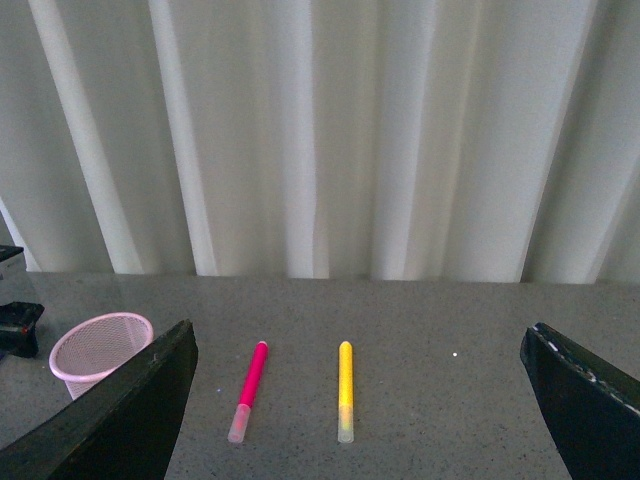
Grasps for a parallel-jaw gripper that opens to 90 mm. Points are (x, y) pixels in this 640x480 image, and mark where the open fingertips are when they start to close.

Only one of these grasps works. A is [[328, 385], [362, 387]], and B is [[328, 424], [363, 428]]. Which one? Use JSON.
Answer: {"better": "A", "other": "slips"}

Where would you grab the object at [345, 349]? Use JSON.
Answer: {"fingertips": [[329, 382], [361, 382]]}

